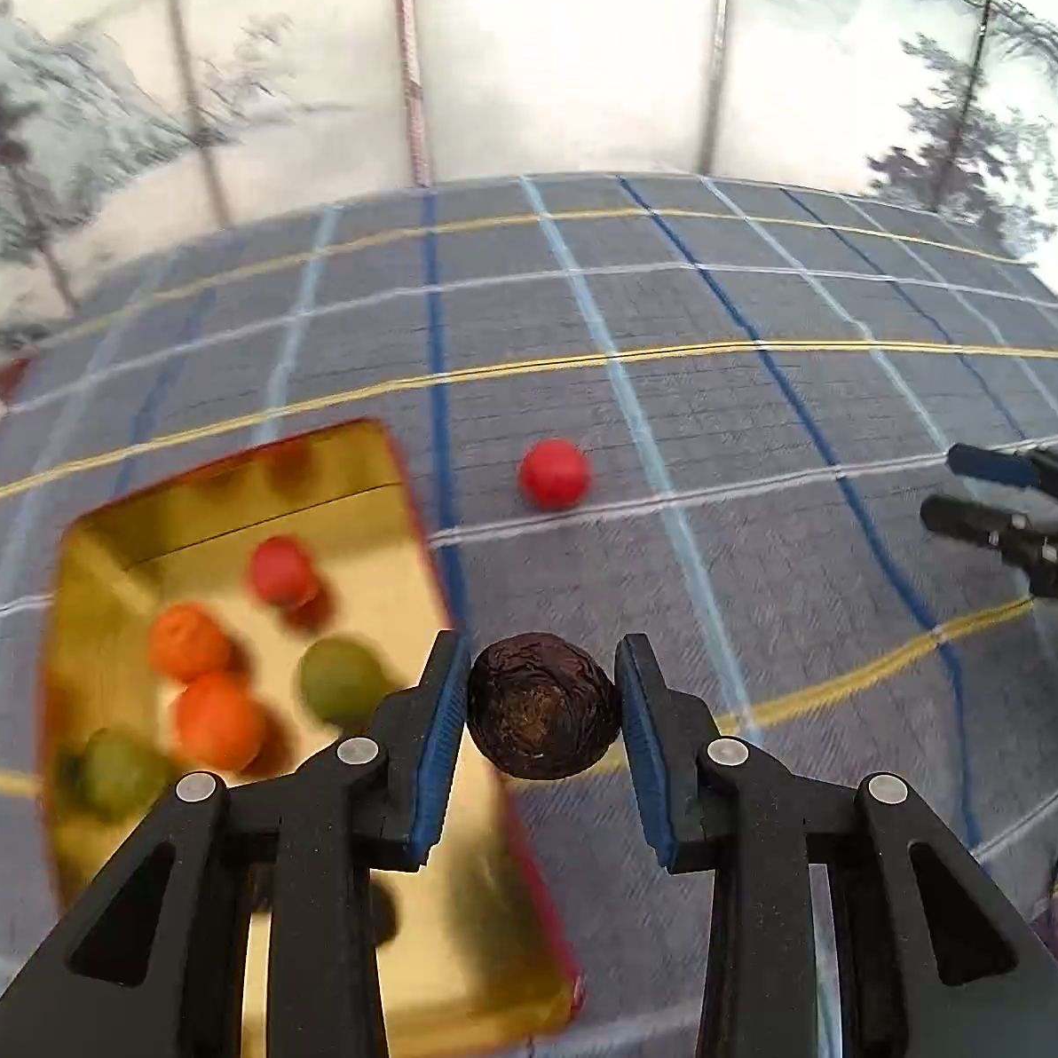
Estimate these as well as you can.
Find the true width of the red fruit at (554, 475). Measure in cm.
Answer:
3.2 cm.
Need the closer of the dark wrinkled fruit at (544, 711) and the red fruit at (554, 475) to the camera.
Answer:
The dark wrinkled fruit.
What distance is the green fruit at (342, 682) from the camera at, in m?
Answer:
0.171 m.
